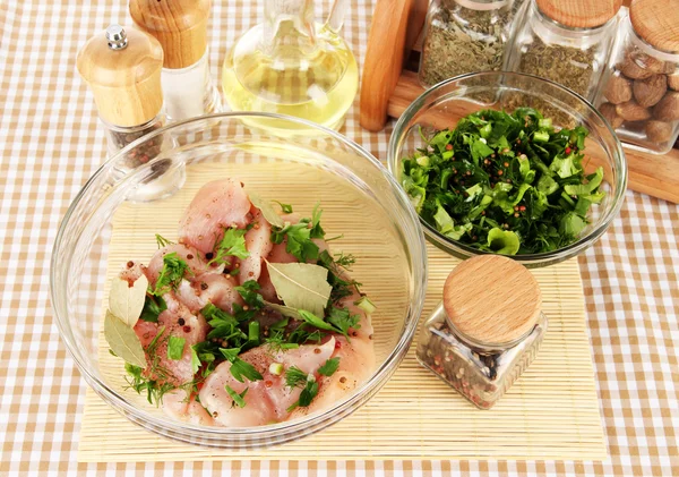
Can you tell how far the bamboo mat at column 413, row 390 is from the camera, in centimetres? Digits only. 80.7
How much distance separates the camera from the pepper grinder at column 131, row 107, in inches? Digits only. 31.6
